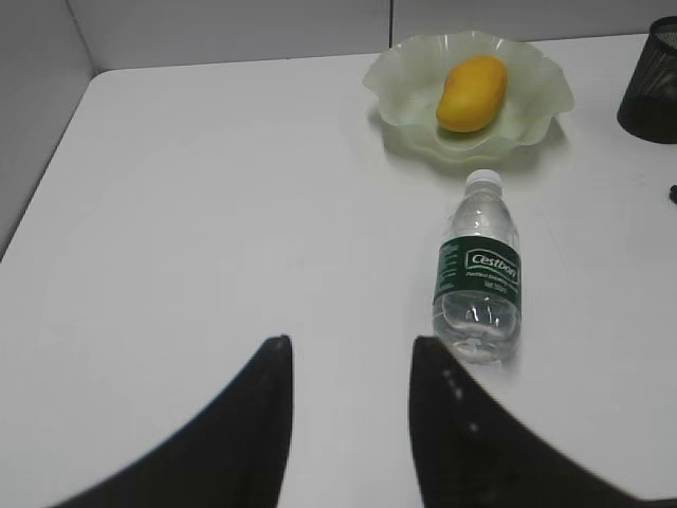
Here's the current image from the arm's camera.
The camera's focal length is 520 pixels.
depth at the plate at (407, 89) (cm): 61.0
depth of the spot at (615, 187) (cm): 50.8
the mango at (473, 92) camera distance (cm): 54.4
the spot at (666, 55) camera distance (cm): 49.8
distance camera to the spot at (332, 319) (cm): 41.7
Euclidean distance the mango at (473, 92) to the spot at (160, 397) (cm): 41.2
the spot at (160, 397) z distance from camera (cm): 37.9
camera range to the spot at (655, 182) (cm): 51.0
